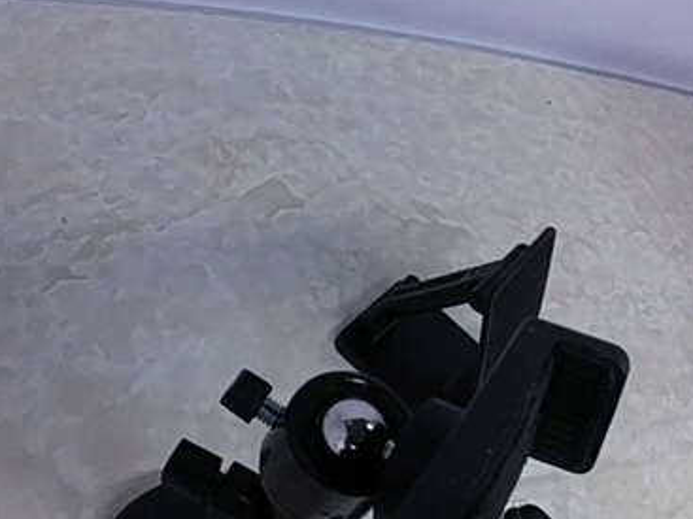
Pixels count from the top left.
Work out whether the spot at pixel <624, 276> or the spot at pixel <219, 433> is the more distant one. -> The spot at pixel <624, 276>
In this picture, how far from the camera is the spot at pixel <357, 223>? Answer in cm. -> ~44.3 centimeters
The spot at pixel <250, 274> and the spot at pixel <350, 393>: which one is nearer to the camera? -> The spot at pixel <350, 393>
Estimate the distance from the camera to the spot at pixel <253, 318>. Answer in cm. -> ~37.7 centimeters
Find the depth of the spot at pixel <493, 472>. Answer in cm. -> ~10.3 centimeters
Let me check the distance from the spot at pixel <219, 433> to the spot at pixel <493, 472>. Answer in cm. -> ~25.1 centimeters
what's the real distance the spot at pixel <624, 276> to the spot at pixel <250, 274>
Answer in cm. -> ~29.9 centimeters
